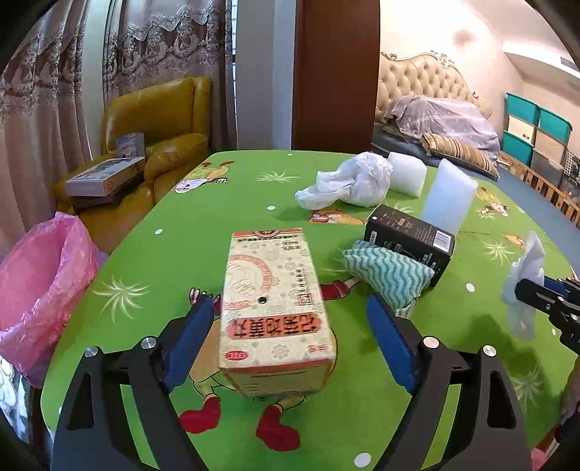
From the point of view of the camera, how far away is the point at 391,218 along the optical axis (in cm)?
19.1

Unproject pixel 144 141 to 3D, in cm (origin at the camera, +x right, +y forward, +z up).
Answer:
(-87.5, 101.9, 57.8)

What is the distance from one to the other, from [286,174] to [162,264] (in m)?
0.248

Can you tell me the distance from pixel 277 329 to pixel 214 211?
220 mm

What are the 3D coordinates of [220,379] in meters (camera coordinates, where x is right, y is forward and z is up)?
(-0.046, 0.118, -0.089)

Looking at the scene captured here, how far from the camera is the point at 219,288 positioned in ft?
0.583

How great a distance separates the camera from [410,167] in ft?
0.984

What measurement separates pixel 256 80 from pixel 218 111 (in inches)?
14.87

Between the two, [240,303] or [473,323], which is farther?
[473,323]

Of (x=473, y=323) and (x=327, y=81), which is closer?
(x=473, y=323)

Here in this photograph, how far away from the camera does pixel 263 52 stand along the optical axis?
1031 millimetres

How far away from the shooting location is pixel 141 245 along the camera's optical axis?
219mm

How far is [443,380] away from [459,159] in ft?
4.804

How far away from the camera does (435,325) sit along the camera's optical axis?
0.144 metres

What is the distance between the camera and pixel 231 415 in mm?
99

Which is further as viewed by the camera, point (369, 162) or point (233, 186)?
point (233, 186)

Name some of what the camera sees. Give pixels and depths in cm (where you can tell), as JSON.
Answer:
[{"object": "green table", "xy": [181, 253], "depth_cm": 21.0}, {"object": "pink bag", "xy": [44, 289]}]

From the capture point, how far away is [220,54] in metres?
1.103
